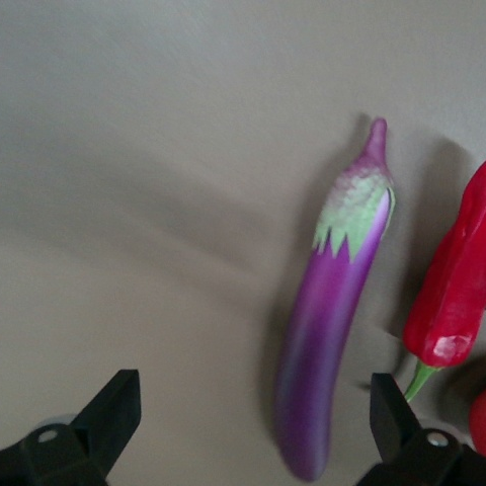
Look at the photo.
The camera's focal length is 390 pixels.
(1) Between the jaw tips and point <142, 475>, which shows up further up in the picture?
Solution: the jaw tips
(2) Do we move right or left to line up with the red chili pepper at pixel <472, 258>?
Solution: right
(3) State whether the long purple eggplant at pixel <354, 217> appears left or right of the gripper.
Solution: right
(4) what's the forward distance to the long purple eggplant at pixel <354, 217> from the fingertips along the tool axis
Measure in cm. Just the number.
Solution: 5.3
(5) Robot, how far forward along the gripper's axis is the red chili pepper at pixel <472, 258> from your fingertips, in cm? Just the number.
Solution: 5.7
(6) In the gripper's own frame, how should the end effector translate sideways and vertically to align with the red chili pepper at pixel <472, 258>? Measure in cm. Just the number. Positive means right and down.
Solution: (11.6, -5.1)
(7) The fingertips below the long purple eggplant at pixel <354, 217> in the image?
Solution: yes
